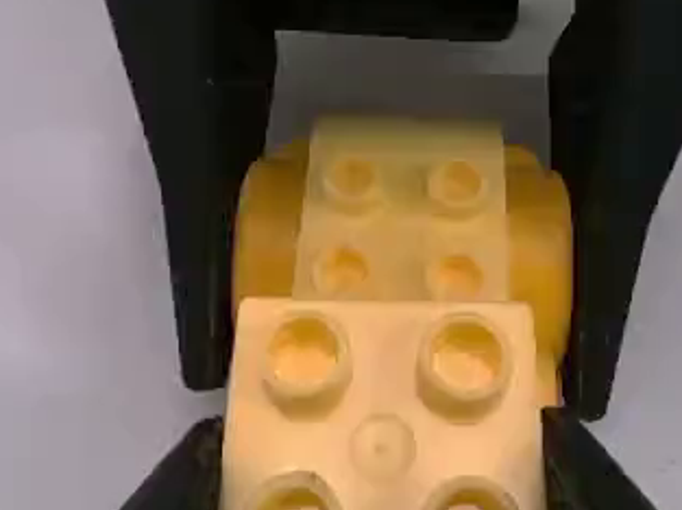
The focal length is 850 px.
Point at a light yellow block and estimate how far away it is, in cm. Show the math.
Pixel: (384, 482)
Edges: (223, 482), (541, 482)
Apparent span = 541 - 223 = 318 px
Real span: about 3.0 cm
Depth = focal length * real span / apparent span = 850 * 3.0 / 318 = 8.0 cm
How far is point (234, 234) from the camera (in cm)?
13.9
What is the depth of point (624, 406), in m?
0.155
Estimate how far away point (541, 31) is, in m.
0.208
